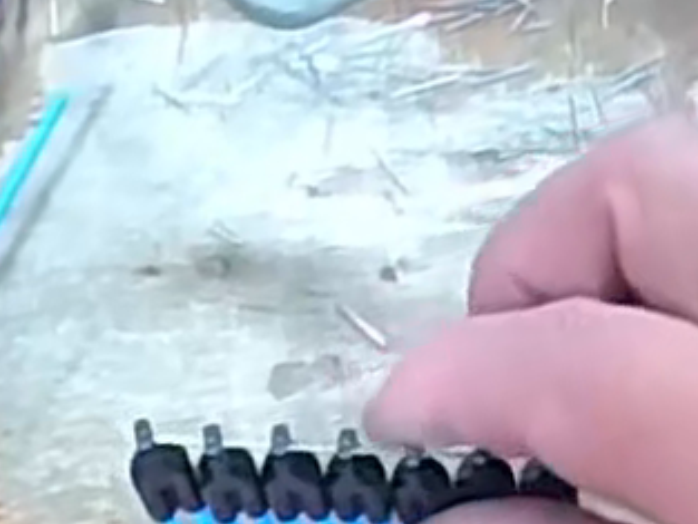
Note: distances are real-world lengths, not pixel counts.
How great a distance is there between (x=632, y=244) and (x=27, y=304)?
199 millimetres

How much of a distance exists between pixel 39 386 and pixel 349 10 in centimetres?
12.7

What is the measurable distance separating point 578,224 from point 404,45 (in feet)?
0.68

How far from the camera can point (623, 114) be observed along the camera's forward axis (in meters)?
0.39

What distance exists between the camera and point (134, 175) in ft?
1.23

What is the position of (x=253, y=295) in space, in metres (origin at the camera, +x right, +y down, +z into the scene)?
(-0.022, 0.008, 0.356)

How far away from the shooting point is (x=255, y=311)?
1.162 feet

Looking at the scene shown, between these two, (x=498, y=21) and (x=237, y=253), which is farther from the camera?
(x=498, y=21)

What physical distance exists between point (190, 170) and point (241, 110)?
2.1 centimetres

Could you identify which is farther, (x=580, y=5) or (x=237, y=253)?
(x=580, y=5)

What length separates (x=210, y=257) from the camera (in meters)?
0.36

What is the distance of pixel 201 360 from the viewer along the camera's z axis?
1.144 ft

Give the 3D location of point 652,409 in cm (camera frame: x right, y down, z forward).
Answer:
(3.2, 1.6, 16.7)

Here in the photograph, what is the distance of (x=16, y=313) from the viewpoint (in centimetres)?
35.4

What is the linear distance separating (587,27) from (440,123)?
0.05m

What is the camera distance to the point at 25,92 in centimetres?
38.4

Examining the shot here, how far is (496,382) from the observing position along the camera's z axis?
181 millimetres

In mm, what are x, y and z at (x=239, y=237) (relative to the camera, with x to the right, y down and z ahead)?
(-25, -6, 361)

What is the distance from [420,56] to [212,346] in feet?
0.31

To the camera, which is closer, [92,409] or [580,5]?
[92,409]

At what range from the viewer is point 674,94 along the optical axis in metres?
0.39
